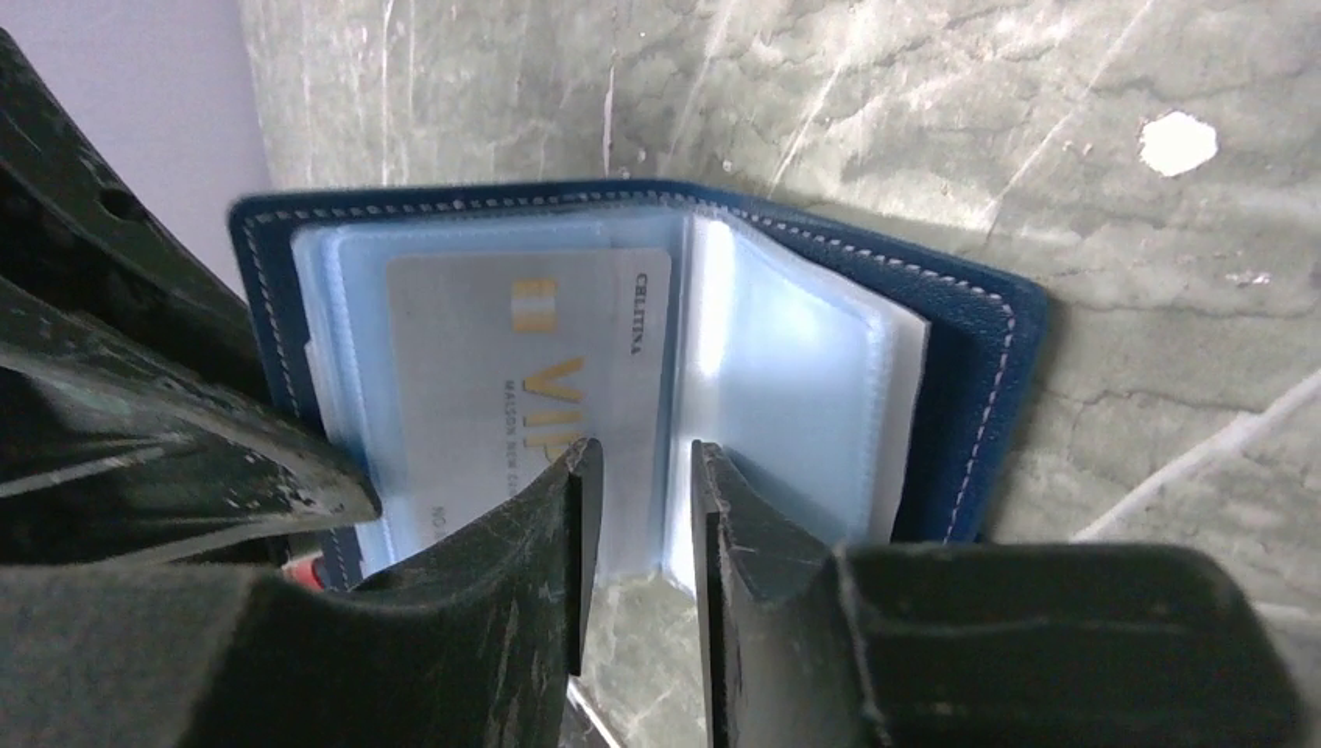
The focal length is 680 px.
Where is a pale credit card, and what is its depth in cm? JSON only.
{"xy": [525, 328], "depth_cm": 12.9}
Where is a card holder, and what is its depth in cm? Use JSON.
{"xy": [979, 304], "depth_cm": 9.5}
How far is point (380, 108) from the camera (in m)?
0.296
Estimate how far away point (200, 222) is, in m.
0.561
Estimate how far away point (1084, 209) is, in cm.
8.6
